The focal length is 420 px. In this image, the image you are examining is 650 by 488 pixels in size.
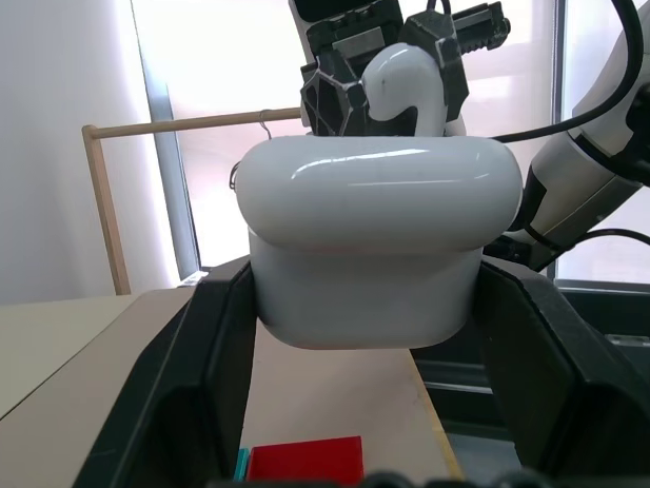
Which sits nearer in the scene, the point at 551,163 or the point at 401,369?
the point at 551,163

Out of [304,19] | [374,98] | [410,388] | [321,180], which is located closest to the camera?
[321,180]

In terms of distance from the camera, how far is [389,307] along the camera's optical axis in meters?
0.090

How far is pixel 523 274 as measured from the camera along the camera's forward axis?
0.267 ft

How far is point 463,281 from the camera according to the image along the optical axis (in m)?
0.087

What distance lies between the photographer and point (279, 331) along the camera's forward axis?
0.306 feet

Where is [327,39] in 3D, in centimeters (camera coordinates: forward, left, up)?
(16.0, -0.1, 8.0)

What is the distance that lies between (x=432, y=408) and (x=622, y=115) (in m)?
0.253

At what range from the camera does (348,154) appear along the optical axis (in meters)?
0.074

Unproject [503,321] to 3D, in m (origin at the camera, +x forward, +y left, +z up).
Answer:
(0.080, -0.035, -0.015)

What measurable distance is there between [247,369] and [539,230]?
0.311m

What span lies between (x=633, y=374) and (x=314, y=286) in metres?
0.056

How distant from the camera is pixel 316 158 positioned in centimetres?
7.3

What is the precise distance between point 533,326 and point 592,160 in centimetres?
26.5

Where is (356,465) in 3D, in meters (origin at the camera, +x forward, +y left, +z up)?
(0.270, -0.021, -0.147)

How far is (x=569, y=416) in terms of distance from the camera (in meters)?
0.063

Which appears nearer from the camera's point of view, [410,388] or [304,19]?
[304,19]

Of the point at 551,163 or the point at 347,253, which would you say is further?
the point at 551,163

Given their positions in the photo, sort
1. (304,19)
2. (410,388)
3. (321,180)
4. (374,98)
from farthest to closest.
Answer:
(410,388)
(304,19)
(374,98)
(321,180)

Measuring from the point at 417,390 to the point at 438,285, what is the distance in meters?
0.311

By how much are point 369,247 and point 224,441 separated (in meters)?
0.042

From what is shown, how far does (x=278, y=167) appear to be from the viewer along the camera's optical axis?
0.240 feet

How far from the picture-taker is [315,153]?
0.074 meters
